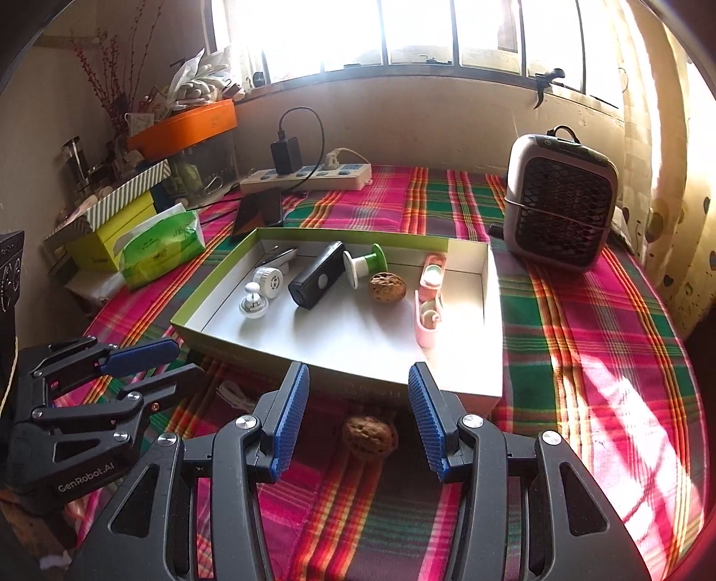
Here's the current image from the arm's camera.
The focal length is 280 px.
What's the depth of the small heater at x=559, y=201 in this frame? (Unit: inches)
7.5
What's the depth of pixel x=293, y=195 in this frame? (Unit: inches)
16.9
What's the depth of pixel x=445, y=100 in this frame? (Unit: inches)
16.0
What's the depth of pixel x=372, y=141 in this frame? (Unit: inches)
19.9
